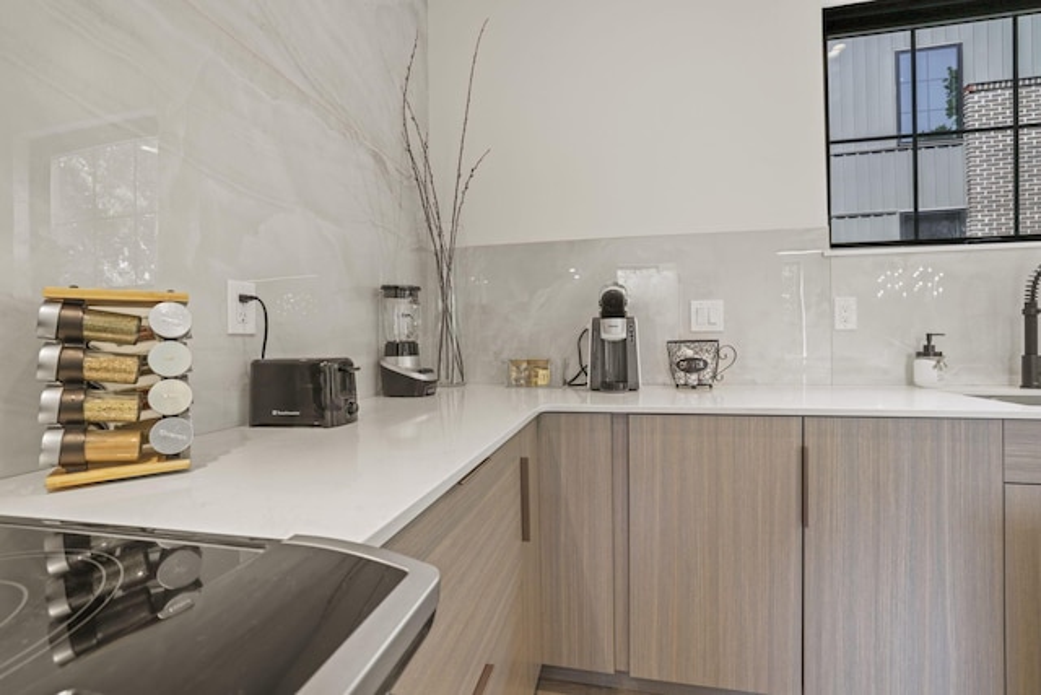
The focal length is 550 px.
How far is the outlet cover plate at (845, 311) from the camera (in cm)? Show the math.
Opposite edges: (845, 296), (845, 330)
Real size ≈ 12.1 cm
Size in the image = 330 - 296 = 34 px
Distance from the camera = focal length * real size / size in the image = 550 * 12.1 / 34 = 195.7 cm
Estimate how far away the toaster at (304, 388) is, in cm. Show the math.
Opposite edges: (249, 392), (357, 392)
Real size ≈ 23.5 cm
Size in the image = 357 - 249 = 108 px
Distance from the camera = focal length * real size / size in the image = 550 * 23.5 / 108 = 119.7 cm
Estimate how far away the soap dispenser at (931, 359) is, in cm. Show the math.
Opposite edges: (929, 332), (929, 388)
Real size ≈ 18.6 cm
Size in the image = 388 - 332 = 56 px
Distance from the camera = focal length * real size / size in the image = 550 * 18.6 / 56 = 182.7 cm
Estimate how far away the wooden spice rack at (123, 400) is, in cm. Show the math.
Opposite edges: (112, 288), (112, 482)
Real size ≈ 26.7 cm
Size in the image = 482 - 288 = 194 px
Distance from the camera = focal length * real size / size in the image = 550 * 26.7 / 194 = 75.7 cm
